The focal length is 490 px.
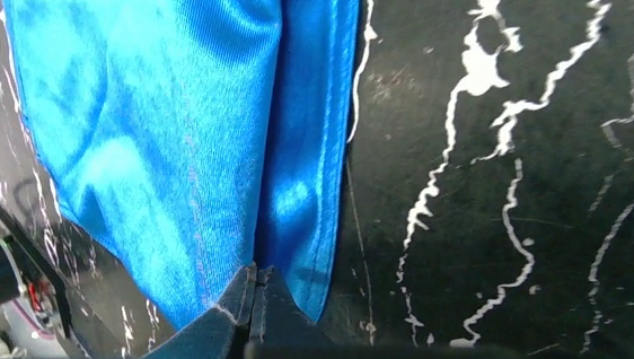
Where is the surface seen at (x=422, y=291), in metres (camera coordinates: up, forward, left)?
(-0.030, 0.130, -0.028)

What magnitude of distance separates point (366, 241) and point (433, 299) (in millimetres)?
24

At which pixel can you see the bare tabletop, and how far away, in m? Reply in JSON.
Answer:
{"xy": [538, 168], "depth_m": 0.101}

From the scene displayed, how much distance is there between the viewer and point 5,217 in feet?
1.629

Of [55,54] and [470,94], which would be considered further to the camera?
[55,54]

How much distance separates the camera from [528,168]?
0.103m

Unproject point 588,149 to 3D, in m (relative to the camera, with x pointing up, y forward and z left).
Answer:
(0.005, 0.094, -0.050)

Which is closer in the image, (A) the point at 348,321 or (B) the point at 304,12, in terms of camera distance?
(B) the point at 304,12

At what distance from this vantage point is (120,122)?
0.219 metres

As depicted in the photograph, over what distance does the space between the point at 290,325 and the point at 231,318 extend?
0.48 inches

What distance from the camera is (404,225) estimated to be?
5.04 inches

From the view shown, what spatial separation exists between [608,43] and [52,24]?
0.813 feet

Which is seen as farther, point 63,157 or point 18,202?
point 18,202

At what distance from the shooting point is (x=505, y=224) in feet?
0.357

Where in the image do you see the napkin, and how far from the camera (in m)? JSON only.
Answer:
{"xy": [155, 112], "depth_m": 0.186}

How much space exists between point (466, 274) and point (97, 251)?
0.262 metres

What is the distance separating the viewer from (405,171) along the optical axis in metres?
0.124

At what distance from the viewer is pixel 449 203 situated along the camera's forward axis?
11.7cm

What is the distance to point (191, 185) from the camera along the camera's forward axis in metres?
0.165
